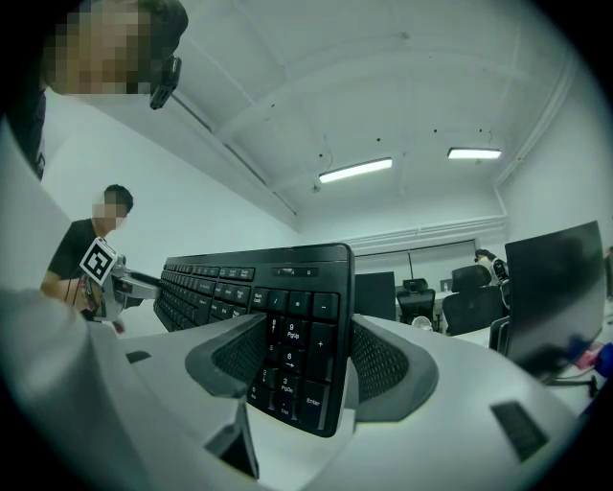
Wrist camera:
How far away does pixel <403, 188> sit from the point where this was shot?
292.5cm
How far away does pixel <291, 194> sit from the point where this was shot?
352.8cm
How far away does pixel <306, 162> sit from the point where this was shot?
262.8cm
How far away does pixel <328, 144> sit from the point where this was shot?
221.0cm
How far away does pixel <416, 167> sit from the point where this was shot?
240.3cm
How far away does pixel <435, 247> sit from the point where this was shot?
275.6cm
